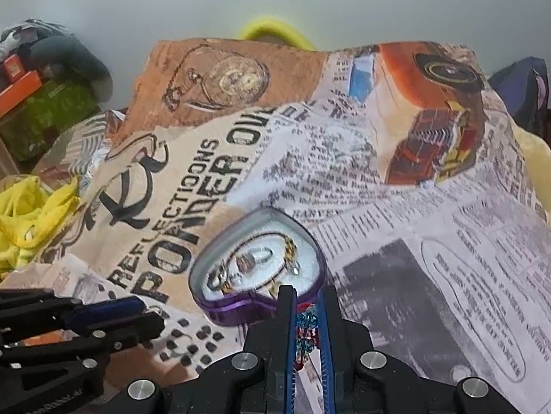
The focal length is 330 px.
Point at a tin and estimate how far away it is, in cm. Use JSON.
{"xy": [232, 308], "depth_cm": 21.7}
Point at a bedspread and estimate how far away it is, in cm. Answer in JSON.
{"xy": [418, 236], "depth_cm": 25.6}
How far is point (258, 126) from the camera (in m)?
0.391
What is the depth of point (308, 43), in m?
1.276
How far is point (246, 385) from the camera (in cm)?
7.3
